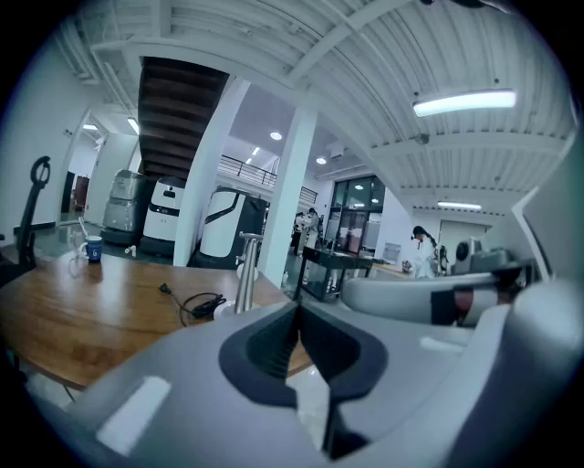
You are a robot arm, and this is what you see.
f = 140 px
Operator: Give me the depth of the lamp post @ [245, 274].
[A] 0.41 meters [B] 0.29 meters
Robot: B
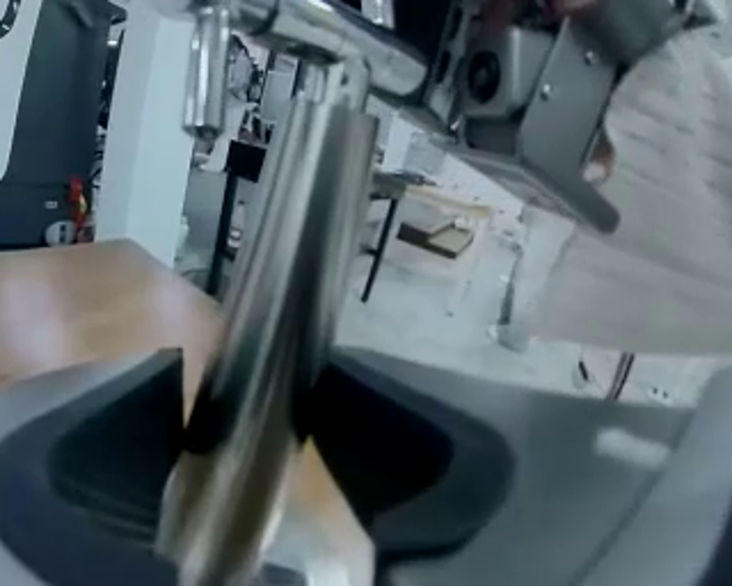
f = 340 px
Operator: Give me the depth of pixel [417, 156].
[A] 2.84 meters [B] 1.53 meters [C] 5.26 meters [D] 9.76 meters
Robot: C
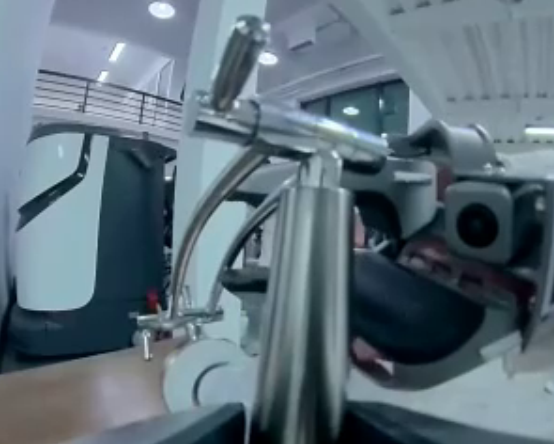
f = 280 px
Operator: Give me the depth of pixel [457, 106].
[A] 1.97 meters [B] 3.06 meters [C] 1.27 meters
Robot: B
